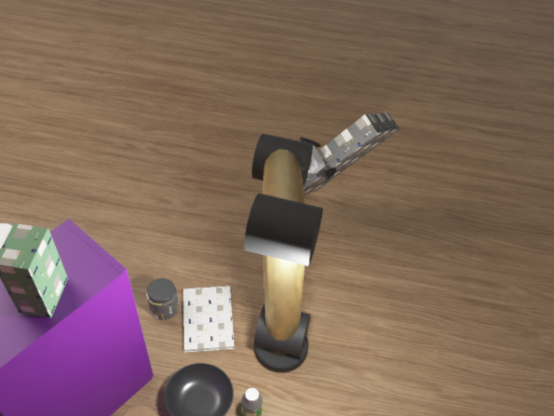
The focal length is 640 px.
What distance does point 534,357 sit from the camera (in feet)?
5.582

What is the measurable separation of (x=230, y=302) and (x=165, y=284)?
19.1 cm

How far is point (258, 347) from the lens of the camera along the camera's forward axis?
64.85 inches

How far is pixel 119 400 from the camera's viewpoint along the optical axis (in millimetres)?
1540

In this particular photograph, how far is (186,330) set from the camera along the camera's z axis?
1.692m

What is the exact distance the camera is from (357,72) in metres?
2.455

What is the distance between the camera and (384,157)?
85.24 inches

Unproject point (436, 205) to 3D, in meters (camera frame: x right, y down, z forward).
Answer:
(0.506, -0.008, 2.037)

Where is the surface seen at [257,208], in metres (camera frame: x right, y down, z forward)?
(-0.034, 0.002, 1.119)

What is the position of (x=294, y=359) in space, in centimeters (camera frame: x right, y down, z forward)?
(4.6, 39.1, 162.9)

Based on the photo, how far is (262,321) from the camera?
1563 millimetres

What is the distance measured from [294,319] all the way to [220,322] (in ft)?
1.053

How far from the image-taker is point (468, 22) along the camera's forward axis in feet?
8.842

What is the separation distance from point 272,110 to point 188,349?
98.6cm

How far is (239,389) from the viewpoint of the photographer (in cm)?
160.7
